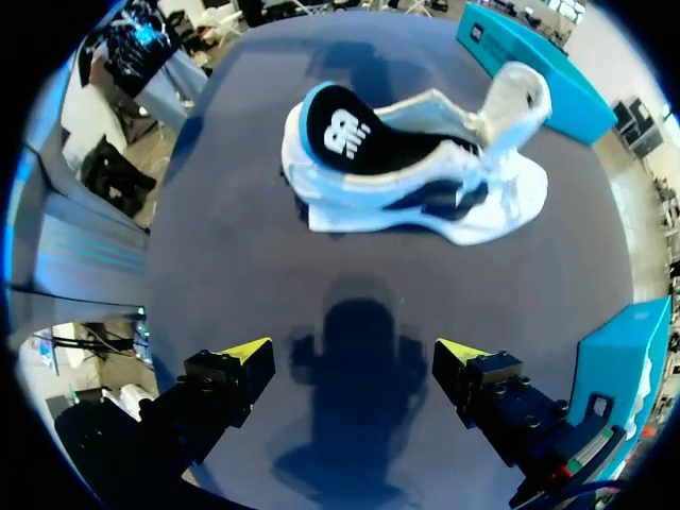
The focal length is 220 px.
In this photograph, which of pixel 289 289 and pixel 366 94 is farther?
pixel 366 94

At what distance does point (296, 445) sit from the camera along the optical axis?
0.187 m

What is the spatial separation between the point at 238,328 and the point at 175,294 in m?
0.112

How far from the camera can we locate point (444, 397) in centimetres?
19.4

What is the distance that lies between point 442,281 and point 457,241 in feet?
0.145

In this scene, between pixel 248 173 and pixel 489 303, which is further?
pixel 248 173

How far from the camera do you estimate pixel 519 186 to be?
0.529 ft

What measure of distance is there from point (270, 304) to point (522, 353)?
0.298 m

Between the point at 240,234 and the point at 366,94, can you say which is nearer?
the point at 240,234

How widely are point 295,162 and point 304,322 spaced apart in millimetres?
149

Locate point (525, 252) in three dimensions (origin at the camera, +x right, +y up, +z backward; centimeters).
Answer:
(21.3, 1.1, -22.0)

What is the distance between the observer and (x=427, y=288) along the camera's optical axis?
0.217 meters

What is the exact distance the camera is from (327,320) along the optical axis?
0.703ft

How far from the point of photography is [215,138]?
26.5 cm

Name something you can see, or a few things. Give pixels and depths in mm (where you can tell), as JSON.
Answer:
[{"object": "desk", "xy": [214, 233], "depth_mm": 235}, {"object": "teal shoebox", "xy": [543, 70]}]

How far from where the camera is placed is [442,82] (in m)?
0.278

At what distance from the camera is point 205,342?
0.211 meters

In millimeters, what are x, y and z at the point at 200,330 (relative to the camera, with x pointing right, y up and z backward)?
(-186, -84, -214)
